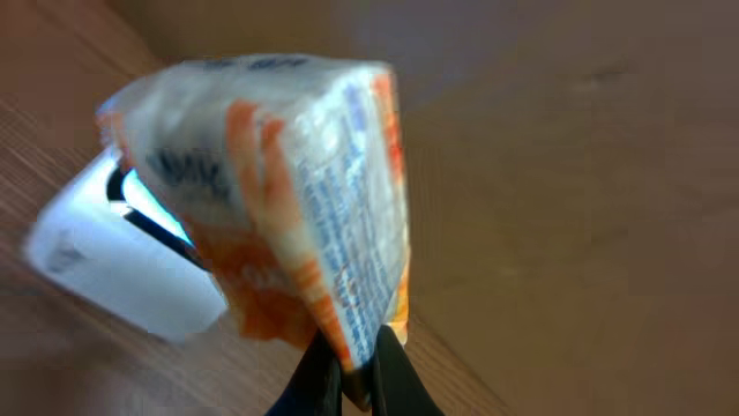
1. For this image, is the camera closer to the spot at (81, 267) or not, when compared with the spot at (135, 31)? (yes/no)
yes
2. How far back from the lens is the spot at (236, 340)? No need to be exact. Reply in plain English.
The spot at (236, 340) is at a depth of 9 in.
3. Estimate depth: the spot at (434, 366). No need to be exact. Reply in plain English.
Looking through the camera, the spot at (434, 366) is about 13 in away.
